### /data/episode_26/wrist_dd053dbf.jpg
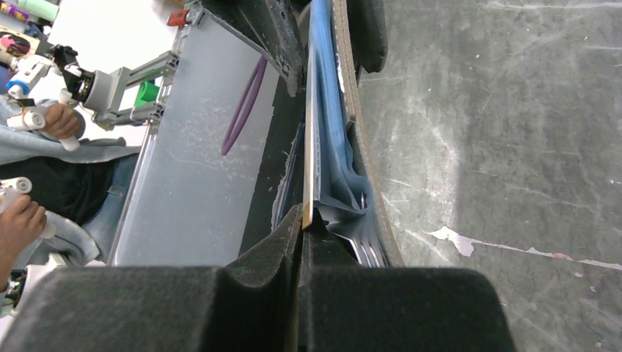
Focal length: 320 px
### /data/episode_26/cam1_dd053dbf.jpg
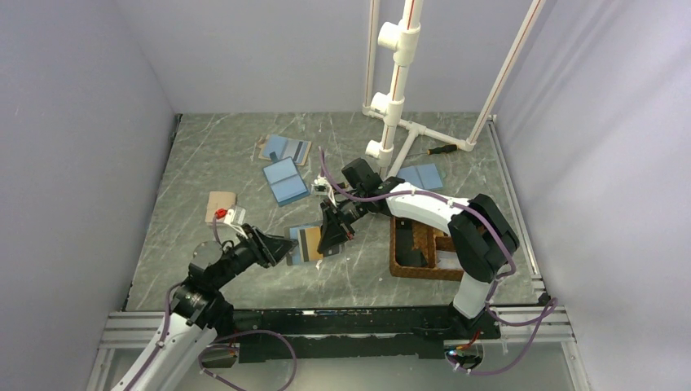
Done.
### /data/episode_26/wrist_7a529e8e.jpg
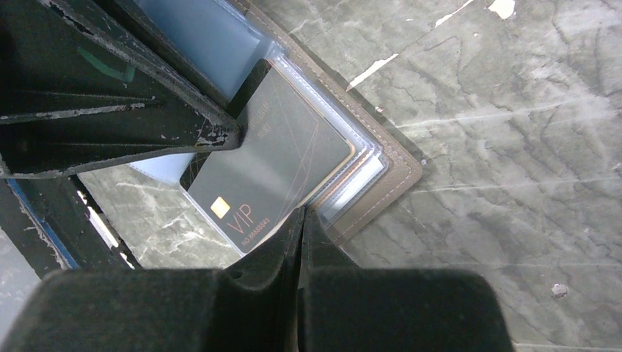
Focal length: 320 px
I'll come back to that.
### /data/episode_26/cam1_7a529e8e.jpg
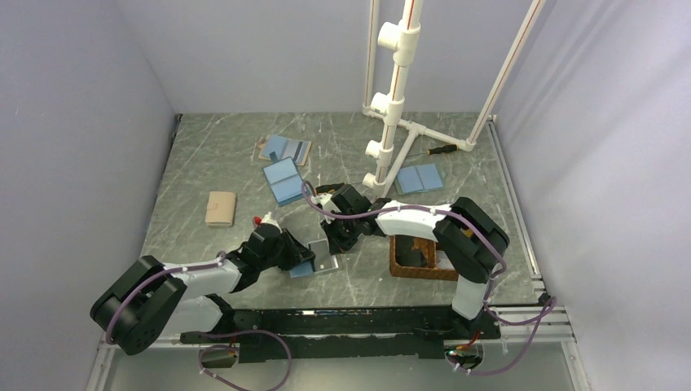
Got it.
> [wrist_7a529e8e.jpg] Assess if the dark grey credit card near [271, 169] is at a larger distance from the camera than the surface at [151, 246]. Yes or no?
no
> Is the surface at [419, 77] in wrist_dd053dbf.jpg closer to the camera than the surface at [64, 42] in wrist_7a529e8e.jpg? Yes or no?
no
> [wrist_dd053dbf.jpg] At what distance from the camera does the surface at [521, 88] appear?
23.2 cm
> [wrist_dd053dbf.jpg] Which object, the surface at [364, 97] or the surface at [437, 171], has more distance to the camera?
the surface at [364, 97]
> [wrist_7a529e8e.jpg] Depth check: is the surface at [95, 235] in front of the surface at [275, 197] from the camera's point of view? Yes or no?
no
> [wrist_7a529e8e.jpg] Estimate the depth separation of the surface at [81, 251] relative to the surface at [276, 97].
10.8 cm
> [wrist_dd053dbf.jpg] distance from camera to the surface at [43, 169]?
84.4 cm
